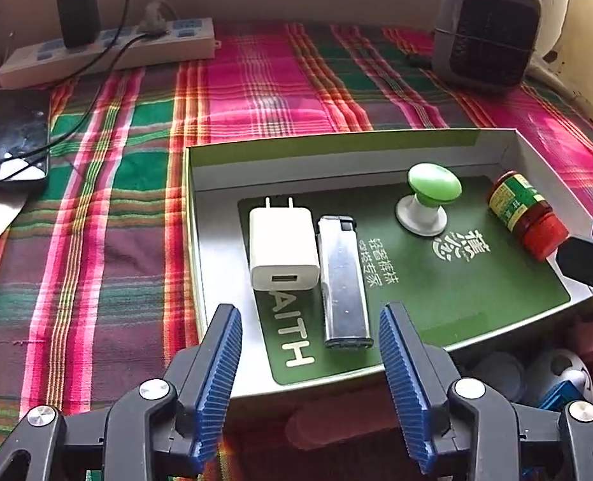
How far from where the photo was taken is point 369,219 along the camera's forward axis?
0.235 metres

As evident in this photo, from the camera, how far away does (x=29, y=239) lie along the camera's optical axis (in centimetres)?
20.4

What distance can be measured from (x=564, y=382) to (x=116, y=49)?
0.453 meters

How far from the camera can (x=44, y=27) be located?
40.5 centimetres

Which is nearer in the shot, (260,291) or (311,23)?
(260,291)

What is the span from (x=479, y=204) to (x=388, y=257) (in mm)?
91

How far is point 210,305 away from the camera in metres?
0.187

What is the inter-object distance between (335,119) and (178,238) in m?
0.167

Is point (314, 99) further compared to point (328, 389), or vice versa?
point (314, 99)

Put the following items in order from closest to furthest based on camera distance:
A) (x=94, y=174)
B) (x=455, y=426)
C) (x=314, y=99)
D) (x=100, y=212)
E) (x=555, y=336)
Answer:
(x=455, y=426) → (x=555, y=336) → (x=100, y=212) → (x=94, y=174) → (x=314, y=99)

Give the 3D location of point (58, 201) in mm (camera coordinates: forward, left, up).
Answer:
(227, 160, 24)

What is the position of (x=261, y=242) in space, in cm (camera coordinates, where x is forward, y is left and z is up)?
(19.1, 1.7, -0.1)

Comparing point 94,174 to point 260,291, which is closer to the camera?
point 260,291

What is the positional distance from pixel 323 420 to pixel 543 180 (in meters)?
0.228

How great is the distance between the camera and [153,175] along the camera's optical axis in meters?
0.248

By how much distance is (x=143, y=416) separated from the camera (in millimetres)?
71

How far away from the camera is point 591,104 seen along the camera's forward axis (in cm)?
46.5

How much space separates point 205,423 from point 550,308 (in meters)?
0.209

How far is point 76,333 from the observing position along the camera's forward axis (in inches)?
6.71

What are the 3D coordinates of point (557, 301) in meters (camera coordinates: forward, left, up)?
(0.201, -0.160, -0.041)

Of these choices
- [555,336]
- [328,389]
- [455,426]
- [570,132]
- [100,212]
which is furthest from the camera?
[570,132]

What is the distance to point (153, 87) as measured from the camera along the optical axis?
331 mm

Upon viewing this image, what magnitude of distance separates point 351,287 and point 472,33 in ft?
1.040
